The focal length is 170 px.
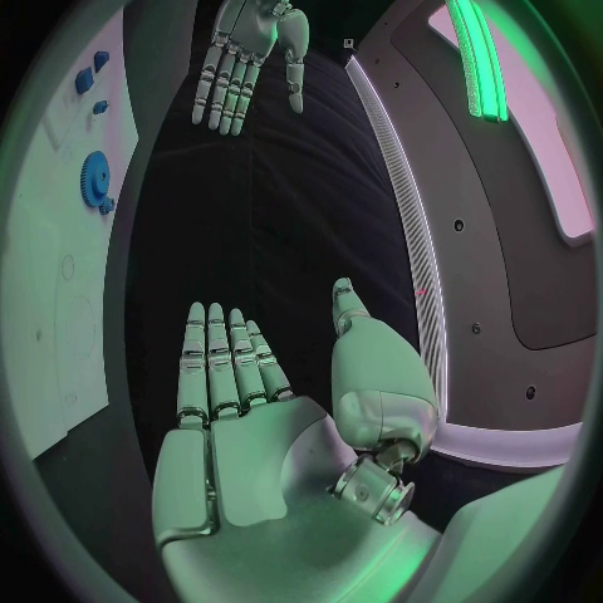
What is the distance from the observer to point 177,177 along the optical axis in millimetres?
448

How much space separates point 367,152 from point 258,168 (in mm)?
1194

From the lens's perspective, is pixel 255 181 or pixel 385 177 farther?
pixel 385 177

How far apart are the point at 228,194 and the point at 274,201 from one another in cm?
19.4

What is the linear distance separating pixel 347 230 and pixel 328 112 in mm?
930

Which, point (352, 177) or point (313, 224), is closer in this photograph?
point (313, 224)

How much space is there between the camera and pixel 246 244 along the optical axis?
572 millimetres

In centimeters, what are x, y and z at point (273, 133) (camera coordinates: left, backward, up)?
(12.1, -70.7, 68.9)

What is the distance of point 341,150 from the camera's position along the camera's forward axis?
39.74 inches

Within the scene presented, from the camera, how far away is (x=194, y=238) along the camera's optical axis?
471mm

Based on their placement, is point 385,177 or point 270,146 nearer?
point 270,146

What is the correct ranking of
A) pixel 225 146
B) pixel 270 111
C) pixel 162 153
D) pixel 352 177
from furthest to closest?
pixel 352 177 > pixel 270 111 > pixel 225 146 > pixel 162 153

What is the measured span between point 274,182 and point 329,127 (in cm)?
78.0

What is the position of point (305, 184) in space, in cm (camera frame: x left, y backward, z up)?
(-4.5, -76.8, 46.6)

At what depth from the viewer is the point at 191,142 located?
479 mm

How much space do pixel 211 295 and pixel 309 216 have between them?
1.682 ft

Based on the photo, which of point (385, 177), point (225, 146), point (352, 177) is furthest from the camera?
point (385, 177)

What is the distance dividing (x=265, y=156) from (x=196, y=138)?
313 mm

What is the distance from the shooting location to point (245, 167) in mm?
603

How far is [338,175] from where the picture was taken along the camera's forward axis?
0.933m

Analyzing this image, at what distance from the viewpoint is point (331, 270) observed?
77.0 centimetres

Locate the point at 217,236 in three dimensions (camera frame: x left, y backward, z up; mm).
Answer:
(264, -516, 172)

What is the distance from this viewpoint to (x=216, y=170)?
533mm
